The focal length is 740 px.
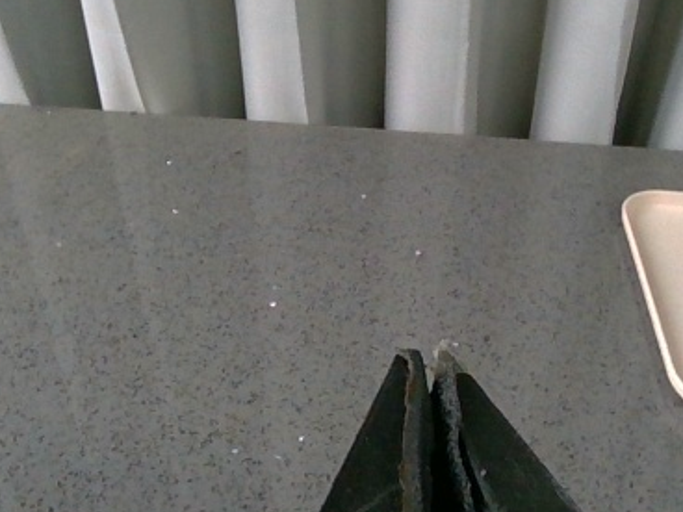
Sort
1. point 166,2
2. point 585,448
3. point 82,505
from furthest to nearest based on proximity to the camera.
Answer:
point 166,2
point 585,448
point 82,505

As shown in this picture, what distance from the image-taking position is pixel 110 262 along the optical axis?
1.641ft

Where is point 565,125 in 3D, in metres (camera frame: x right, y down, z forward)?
(0.197, -0.115, 0.643)

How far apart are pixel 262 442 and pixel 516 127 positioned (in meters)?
0.44

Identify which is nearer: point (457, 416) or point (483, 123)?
point (457, 416)

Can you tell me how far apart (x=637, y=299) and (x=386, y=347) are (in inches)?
6.58

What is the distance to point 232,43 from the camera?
2.205 ft

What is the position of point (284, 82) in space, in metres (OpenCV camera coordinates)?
(-0.050, -0.153, 0.647)

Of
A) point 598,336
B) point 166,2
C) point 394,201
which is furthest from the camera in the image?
point 166,2

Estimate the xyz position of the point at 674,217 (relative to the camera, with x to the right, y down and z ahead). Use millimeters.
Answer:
(248, -28, 545)

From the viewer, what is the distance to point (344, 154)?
2.054 ft

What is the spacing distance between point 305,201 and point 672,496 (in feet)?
1.06

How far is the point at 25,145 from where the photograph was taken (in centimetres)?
64.2

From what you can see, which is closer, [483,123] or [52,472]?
[52,472]

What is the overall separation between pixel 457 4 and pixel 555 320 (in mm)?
272

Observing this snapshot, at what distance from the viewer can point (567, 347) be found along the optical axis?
430mm

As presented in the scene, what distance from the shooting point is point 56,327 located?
0.45 metres

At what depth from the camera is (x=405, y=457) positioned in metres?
0.08

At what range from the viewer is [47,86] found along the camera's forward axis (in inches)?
27.65

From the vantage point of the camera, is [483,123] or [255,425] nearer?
[255,425]

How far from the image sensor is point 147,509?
0.34 meters

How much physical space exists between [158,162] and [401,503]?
57.6 centimetres

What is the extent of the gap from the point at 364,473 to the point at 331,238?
0.45 m
